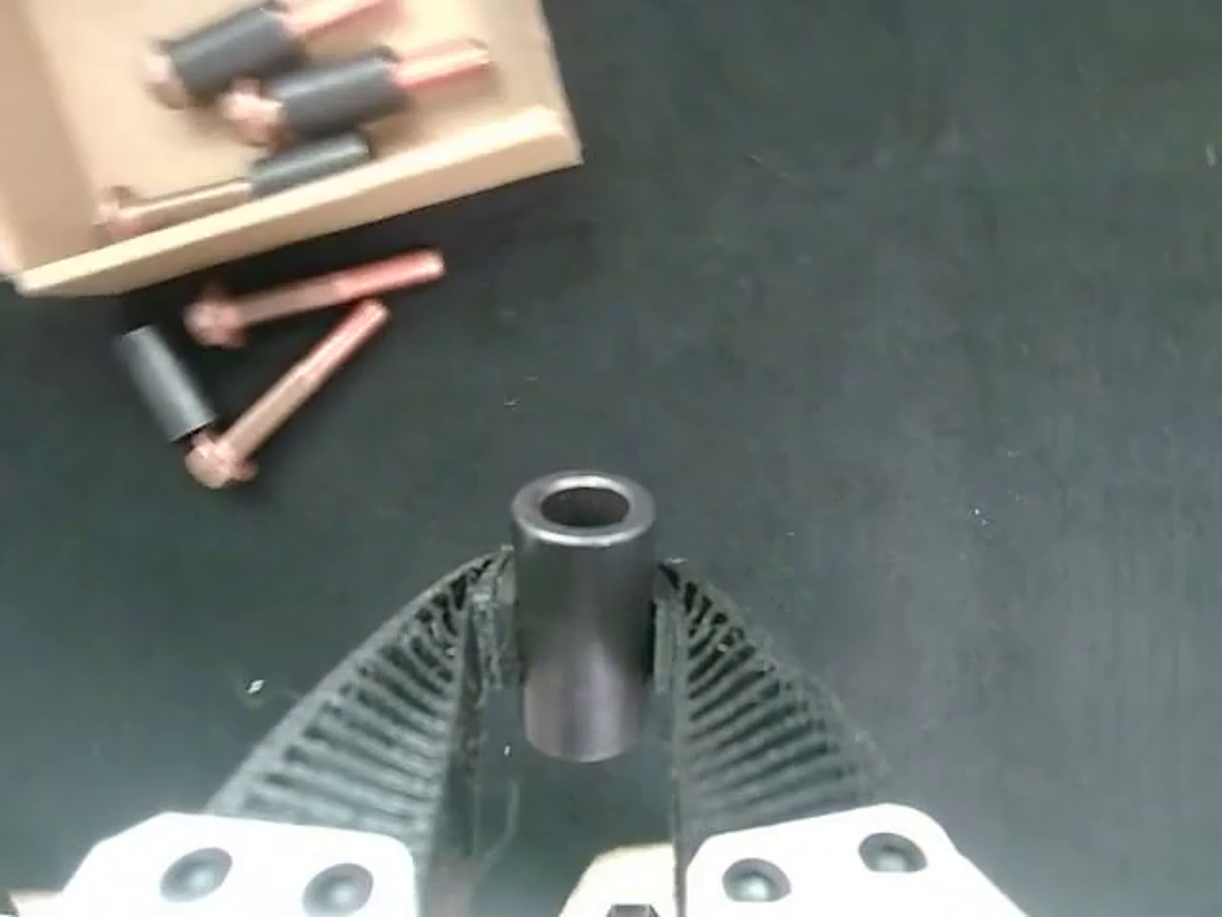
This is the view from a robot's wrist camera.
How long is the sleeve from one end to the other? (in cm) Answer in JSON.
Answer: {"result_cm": 4.2}
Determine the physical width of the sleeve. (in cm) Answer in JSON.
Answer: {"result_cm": 1.9}
